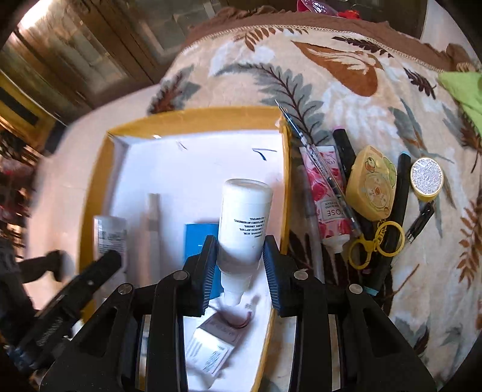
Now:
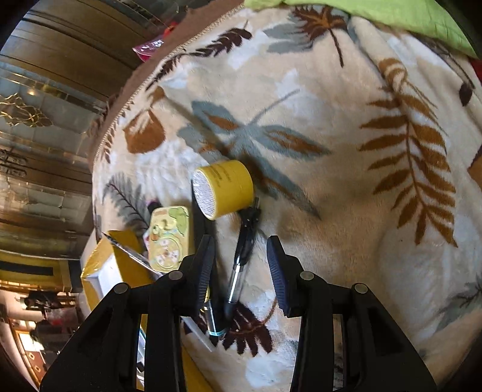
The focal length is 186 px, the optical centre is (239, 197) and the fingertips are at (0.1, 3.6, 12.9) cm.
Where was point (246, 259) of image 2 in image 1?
[414, 234]
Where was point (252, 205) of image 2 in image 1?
[430, 203]
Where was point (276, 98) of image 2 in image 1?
[444, 156]
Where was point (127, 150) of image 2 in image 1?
[316, 63]
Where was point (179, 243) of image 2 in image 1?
[389, 191]
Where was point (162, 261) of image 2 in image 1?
[372, 196]
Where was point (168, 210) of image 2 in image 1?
[383, 157]
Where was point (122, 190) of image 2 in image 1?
[291, 86]
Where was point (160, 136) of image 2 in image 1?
[366, 90]
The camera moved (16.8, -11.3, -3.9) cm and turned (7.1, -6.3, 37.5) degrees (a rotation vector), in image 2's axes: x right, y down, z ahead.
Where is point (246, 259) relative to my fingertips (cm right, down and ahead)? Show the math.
Match in image 1: (414, 234)
Lens distortion: too large to triangulate
Depth ≈ 13.5 cm
Right of the camera ≈ 0.5 cm
Down from the camera ≈ 4.7 cm
Offset = (right, down, depth) - fingertips = (0.5, 4.7, 13.5) - (0.1, 3.6, 12.9) = (0.4, 1.1, 0.6) cm
Between the fingers? maybe
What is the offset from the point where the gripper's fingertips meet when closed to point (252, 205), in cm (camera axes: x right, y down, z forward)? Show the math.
Match in image 1: (430, 203)
Lens distortion: too large to triangulate
Depth ≈ 14.0 cm
Right of the camera = (x - centre x) × depth / focal length = (252 - 239) × 14.0 / 186 = 1.0 cm
Down from the camera = (y - centre y) × depth / focal length = (205 - 197) × 14.0 / 186 = 0.6 cm
Offset = (right, down, depth) - fingertips = (1.0, 0.6, 14.0) - (0.1, 3.6, 12.9) = (0.9, -3.0, 1.1) cm
Between the fingers? no
